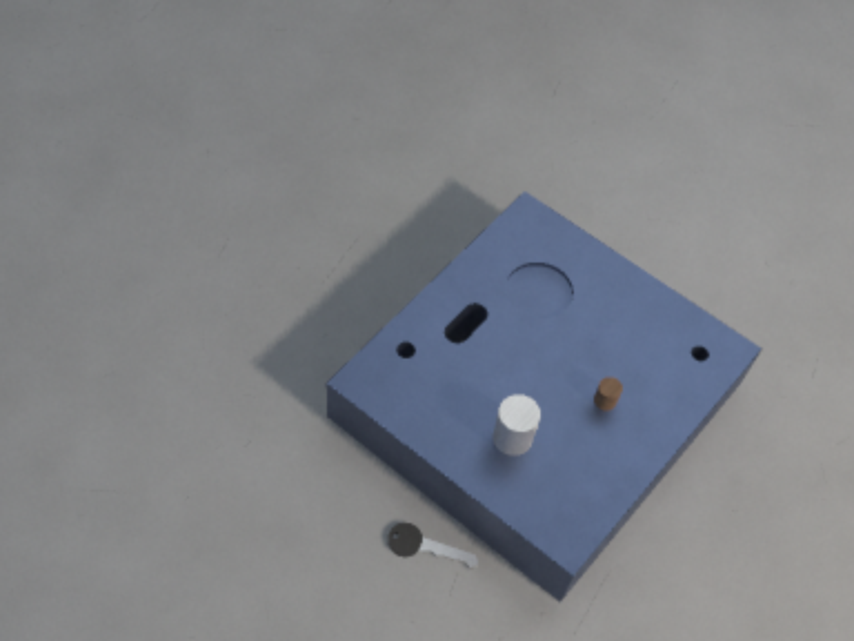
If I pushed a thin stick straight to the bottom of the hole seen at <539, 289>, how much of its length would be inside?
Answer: 0.4 cm
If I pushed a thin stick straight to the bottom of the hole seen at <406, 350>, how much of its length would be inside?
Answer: 1.5 cm
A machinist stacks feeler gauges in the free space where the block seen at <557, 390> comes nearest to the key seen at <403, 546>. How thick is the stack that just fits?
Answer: 1.0 cm
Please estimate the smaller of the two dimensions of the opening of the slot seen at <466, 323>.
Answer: 1.5 cm
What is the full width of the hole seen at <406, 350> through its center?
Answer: 1.1 cm
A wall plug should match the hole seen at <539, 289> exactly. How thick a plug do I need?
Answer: 4.0 cm
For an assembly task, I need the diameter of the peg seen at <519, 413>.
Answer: 2.2 cm
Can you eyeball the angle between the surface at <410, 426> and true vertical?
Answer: 90°
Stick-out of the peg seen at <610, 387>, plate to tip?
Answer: 1.5 cm
